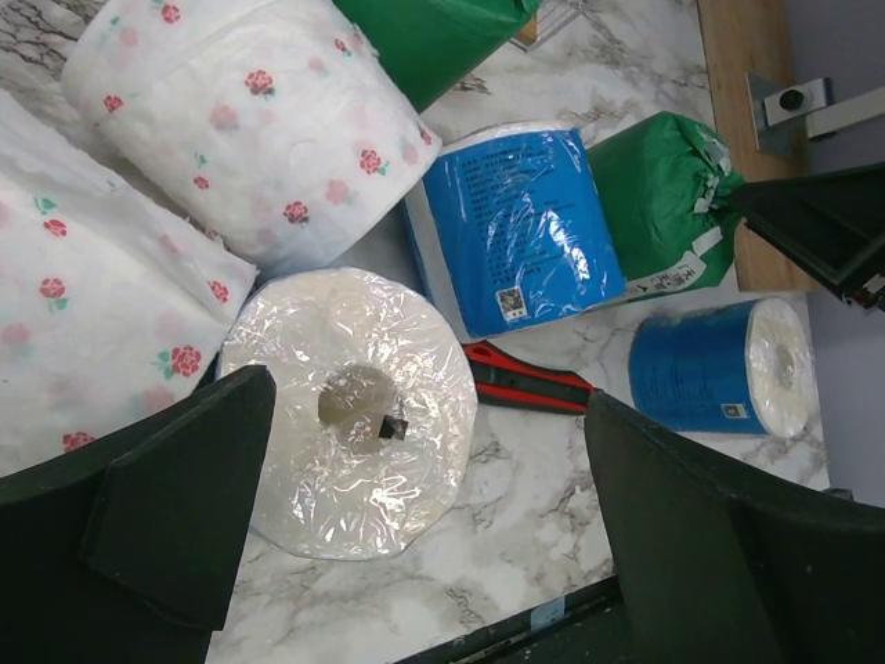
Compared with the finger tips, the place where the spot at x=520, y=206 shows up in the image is higher.
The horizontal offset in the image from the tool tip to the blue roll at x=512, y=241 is 1.6 inches to the right.
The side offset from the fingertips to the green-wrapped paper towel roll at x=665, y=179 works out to 5.3 inches to the right.
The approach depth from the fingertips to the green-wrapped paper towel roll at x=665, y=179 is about 7.6 inches.
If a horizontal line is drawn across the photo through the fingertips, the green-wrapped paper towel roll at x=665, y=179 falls above it.
